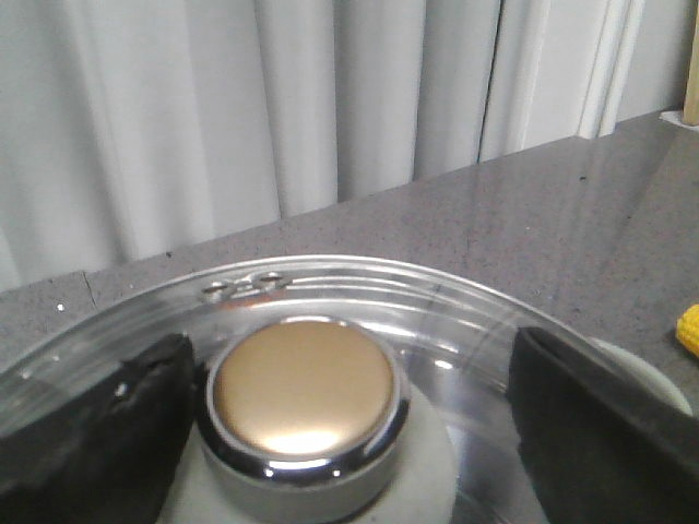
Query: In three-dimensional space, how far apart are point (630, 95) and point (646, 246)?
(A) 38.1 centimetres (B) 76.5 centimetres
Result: A
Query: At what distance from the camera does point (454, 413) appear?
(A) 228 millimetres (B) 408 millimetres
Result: A
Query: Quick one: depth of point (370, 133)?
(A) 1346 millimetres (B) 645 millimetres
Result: B
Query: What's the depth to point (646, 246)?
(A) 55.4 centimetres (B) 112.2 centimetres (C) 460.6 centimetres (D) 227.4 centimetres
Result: A
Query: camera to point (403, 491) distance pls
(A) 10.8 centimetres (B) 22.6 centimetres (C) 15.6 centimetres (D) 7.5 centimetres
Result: A
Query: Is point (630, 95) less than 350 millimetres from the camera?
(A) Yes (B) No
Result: B
